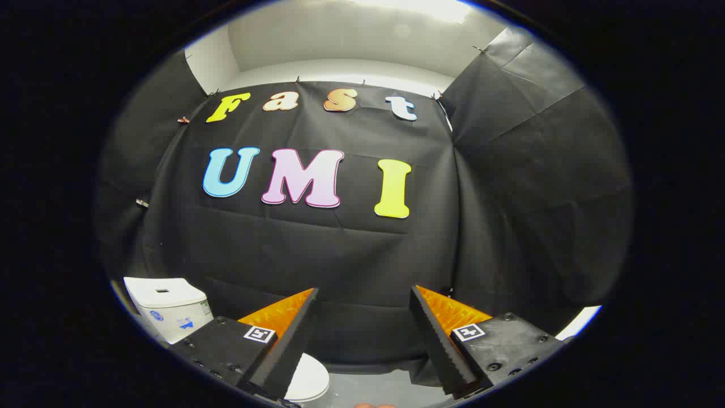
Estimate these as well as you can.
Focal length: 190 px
Find the depth of the point at <438, 110>. In centimeters, please. Round it. Answer: approximately 103 centimetres
Of the point at <500, 183> and the point at <444, 274>, which is a longer way from the camera? Answer: the point at <444, 274>
Is distance camera to the black cloth wall at <351, 255> smaller than 130 centimetres? Answer: yes
